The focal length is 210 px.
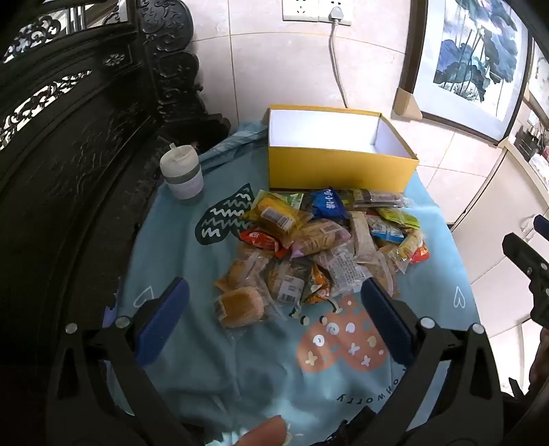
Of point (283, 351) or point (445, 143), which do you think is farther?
point (445, 143)

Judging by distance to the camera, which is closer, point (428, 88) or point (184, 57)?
point (184, 57)

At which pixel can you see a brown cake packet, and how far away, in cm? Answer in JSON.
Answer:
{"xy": [240, 305], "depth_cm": 27.0}

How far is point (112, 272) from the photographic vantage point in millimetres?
259

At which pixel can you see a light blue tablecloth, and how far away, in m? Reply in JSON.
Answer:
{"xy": [213, 347], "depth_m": 0.258}

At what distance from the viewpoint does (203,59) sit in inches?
16.01

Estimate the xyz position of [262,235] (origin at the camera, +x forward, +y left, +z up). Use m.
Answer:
(0.341, 0.019, -0.026)

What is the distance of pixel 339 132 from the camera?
554 millimetres

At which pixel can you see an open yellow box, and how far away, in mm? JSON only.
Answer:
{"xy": [340, 168], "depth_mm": 392}

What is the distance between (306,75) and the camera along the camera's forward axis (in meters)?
0.46

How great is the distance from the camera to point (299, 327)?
0.28 m

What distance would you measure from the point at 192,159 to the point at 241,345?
13.05 inches

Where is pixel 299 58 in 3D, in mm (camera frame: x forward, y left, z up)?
(416, -65, 405)

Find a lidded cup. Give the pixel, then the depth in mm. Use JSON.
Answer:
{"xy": [182, 173], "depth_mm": 365}

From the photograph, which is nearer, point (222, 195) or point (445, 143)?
point (222, 195)

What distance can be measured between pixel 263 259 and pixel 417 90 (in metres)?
0.61

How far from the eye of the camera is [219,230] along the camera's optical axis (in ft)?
1.29

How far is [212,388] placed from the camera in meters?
0.21

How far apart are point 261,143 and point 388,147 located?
0.35 metres

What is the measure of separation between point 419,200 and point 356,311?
34.1 cm

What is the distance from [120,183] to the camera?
0.33 m
